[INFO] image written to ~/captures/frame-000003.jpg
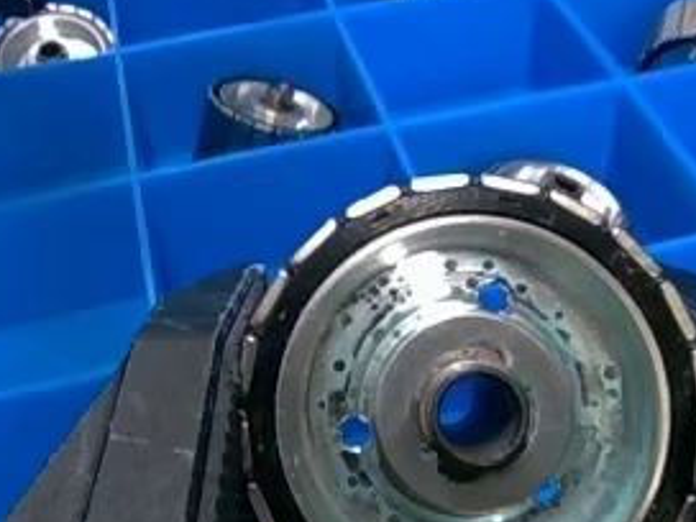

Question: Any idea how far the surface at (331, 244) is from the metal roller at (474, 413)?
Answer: 0.7 inches

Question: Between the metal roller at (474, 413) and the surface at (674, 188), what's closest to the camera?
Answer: The metal roller at (474, 413)

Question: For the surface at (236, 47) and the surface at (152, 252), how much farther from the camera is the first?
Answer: 1.8 inches

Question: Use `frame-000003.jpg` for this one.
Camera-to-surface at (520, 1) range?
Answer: 10.2 inches

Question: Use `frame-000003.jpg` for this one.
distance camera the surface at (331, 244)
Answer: 3.2 inches

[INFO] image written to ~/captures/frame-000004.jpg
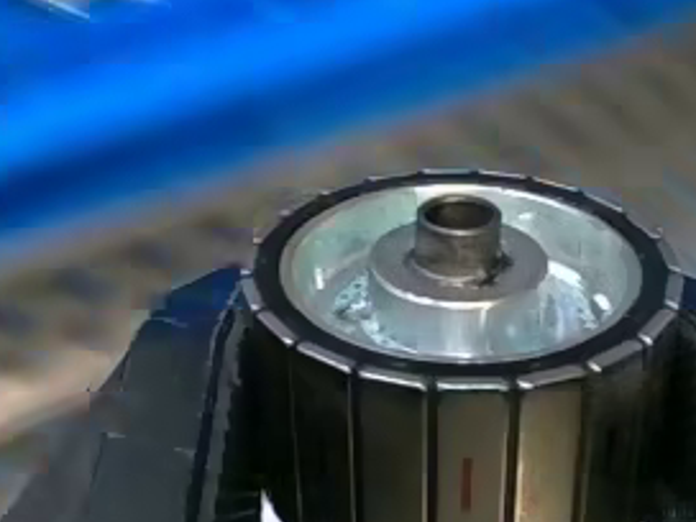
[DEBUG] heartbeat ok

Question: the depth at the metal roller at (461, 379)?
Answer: 2.8 inches

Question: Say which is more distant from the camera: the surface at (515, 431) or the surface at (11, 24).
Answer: The surface at (11, 24)

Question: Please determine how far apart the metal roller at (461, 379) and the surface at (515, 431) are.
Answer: 0.2 inches

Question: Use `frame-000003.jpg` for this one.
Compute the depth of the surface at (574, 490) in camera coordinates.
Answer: 3.2 inches

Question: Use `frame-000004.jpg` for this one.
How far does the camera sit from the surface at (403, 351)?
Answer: 3.0 inches

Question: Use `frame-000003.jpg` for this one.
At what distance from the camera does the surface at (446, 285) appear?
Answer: 3.3 inches

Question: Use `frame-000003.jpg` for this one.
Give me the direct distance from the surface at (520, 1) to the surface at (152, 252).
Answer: 4.7 inches

